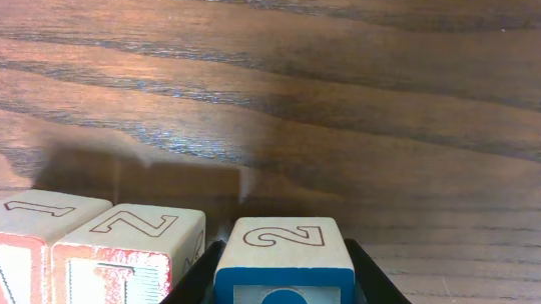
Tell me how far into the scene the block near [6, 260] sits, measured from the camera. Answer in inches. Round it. 3 inches.
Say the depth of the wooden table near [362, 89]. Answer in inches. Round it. 4 inches.
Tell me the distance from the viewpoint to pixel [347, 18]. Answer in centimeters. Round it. 9 centimeters.
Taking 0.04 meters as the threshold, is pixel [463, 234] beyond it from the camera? Yes.
